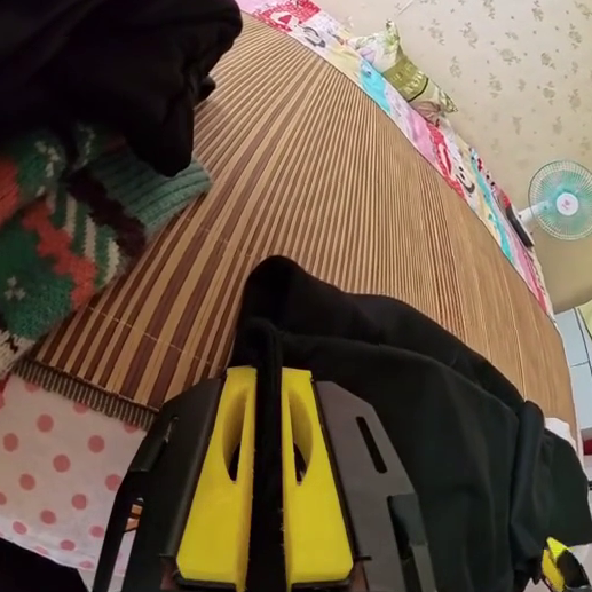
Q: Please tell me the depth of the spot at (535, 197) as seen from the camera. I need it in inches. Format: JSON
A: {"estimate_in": 59.3}
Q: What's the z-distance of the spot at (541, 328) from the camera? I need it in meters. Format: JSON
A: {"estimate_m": 1.061}
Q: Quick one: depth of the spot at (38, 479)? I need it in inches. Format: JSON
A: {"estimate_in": 5.0}
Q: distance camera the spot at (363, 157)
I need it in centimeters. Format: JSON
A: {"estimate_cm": 58.8}
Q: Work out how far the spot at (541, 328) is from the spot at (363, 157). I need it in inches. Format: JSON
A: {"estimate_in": 39.8}
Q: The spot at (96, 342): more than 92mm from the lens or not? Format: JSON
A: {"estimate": true}
